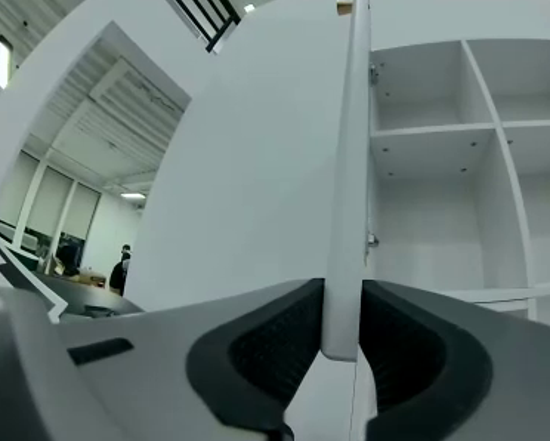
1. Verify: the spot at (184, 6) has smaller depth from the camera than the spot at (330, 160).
No.
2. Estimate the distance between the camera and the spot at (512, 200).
~9.4in.
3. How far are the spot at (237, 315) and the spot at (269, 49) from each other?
~65.2in.
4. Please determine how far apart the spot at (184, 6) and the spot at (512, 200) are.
~98.8in.
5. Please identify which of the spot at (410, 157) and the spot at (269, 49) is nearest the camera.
The spot at (410, 157).
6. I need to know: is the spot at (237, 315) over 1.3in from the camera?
Yes.
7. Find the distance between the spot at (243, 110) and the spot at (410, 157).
~37.3in.
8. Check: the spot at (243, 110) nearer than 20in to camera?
No.
